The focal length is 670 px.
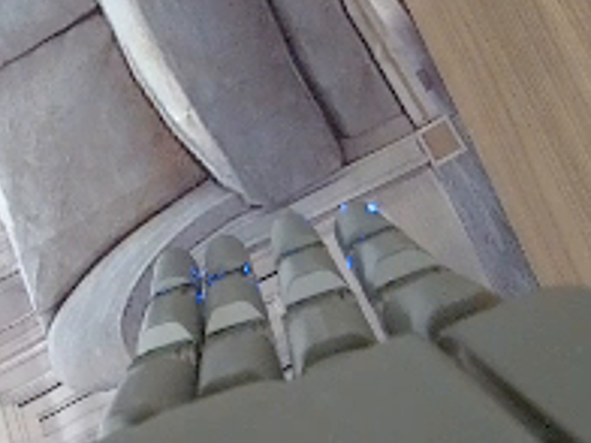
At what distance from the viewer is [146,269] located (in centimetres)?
49.7

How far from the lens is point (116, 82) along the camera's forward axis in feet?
1.726

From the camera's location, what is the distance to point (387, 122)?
0.527 meters

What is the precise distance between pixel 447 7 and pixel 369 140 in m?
0.101

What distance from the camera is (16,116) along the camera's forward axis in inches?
20.38

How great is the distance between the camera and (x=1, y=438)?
47.0cm

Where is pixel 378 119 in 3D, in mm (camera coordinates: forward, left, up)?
(528, -55, 70)

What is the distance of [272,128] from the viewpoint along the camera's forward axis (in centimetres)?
52.3

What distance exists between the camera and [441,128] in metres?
0.524

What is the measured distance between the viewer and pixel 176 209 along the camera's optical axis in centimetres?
51.1

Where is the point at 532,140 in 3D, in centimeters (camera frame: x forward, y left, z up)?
(41.9, -12.4, 4.2)

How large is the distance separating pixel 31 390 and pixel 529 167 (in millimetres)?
362

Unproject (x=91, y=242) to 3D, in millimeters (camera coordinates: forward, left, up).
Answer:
(508, 161, -16)

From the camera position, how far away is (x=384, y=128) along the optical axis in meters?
0.526
